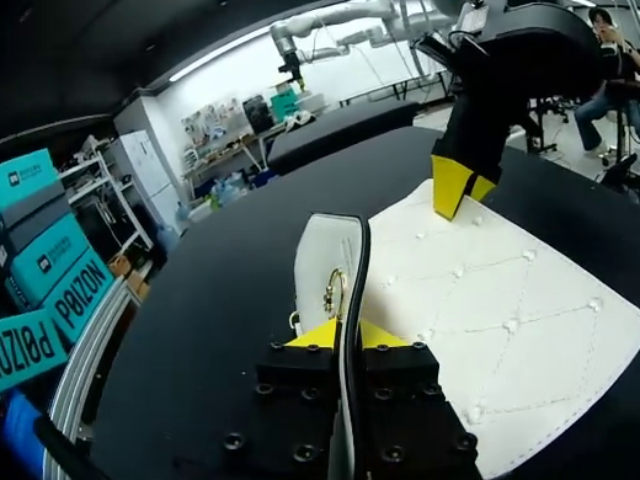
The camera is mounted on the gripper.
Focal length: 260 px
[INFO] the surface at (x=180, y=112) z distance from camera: 4.27 m.
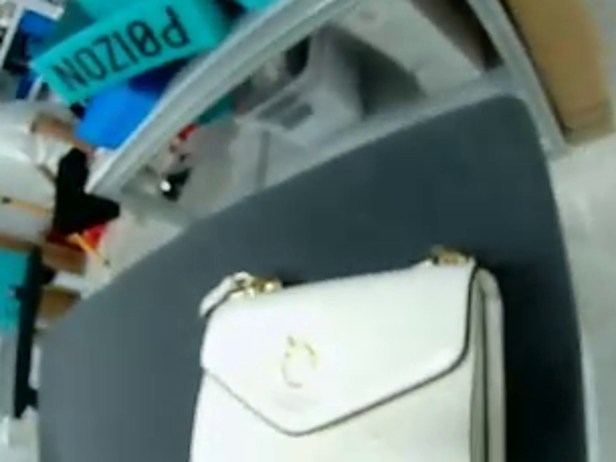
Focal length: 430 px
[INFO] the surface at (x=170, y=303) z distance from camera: 0.48 m.
